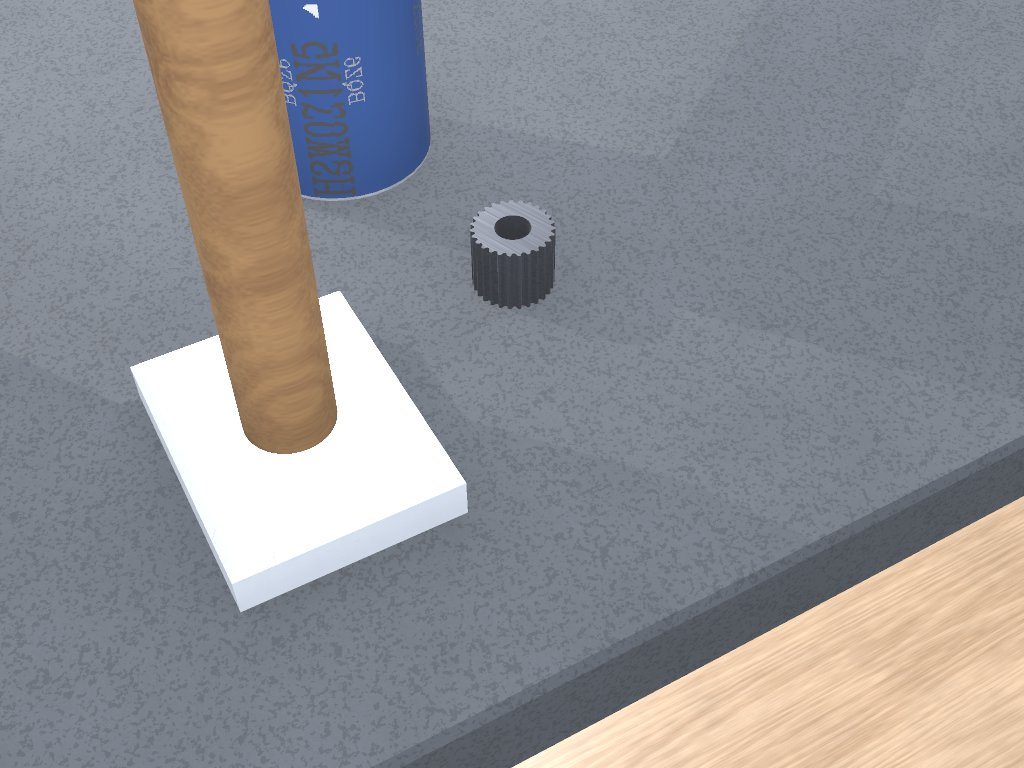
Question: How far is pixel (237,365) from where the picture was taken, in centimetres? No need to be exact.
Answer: Around 27 centimeters.

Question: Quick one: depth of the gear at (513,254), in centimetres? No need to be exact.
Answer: Around 33 centimeters.

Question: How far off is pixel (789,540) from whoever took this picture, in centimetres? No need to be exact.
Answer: Around 29 centimeters.

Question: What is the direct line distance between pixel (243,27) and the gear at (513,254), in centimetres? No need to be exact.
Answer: Around 13 centimeters.

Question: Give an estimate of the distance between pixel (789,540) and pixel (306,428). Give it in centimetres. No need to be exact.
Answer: Around 11 centimeters.

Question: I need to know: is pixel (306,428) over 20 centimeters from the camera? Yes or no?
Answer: Yes.

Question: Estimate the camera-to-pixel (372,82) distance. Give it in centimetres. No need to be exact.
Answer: Around 34 centimeters.

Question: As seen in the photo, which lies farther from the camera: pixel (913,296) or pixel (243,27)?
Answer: Pixel (913,296).

